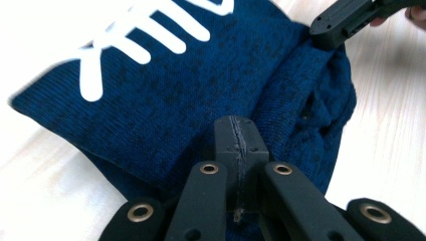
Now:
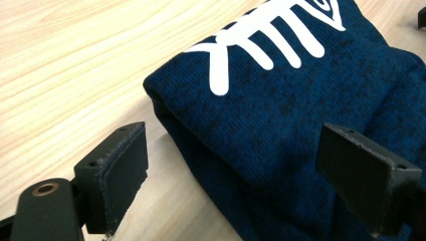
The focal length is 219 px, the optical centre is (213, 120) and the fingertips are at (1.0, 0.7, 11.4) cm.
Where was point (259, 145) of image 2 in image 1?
[141, 141]
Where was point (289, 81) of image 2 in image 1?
[172, 69]
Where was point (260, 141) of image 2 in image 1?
[142, 136]
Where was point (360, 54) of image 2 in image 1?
[243, 35]
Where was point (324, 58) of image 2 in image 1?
[210, 41]
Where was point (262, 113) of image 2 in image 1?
[143, 109]
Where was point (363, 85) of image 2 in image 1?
[249, 63]
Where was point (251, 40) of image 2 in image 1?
[128, 38]
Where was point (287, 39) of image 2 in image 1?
[169, 28]
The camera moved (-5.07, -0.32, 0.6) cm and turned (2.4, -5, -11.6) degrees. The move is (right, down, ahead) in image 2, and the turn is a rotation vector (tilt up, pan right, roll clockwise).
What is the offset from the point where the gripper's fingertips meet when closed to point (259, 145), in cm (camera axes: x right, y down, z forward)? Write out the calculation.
Same point in image 1: (141, 141)
Lens distortion: small
With the camera's turn undone = (141, 141) rotated by (-2.4, 5, 11.6) degrees = (158, 137)
Parallax in x = 158 - 259 = -101 px
Pixels from centre = 158 - 213 = -55 px
Depth = (focal length * move right - pixels from centre * move ahead) / parallax = (219 * (-5.07) - (-55) * 0.6) / (-101) = (-1110.33 - (-33)) / (-101) = -1077.33 / (-101) = 10.7 cm
Right of the camera = (x - centre x) * depth / focal length = (259 - 213) * 10.7 / 219 = 2.2 cm
Down from the camera = (y - centre y) * depth / focal length = (145 - 120) * 10.7 / 219 = 1.2 cm
From the fingertips = (right, down, depth) - fingertips = (2.2, 1.2, 10.7) - (1.0, 0.7, 11.4) = (1.2, 0.5, -0.7) cm
Would closing now pinch that exact spot? yes
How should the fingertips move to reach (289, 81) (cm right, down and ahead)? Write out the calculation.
Same point in image 1: (172, 69)
Lens distortion: small
With the camera's turn undone = (172, 69) rotated by (-2.4, 5, 11.6) degrees = (202, 74)
Parallax in x = 202 - 289 = -87 px
Pixels from centre = 202 - 213 = -11 px
Depth = (focal length * move right - pixels from centre * move ahead) / parallax = (219 * (-5.07) - (-11) * 0.6) / (-87) = (-1110.33 - (-6.6)) / (-87) = -1103.73 / (-87) = 12.7 cm
Right of the camera = (x - centre x) * depth / focal length = (289 - 213) * 12.7 / 219 = 4.4 cm
Down from the camera = (y - centre y) * depth / focal length = (81 - 120) * 12.7 / 219 = -2.3 cm
From the fingertips = (right, down, depth) - fingertips = (4.4, -2.3, 12.7) - (1.0, 0.7, 11.4) = (3.4, -3.0, 1.3) cm
Would closing now pinch that exact spot? no
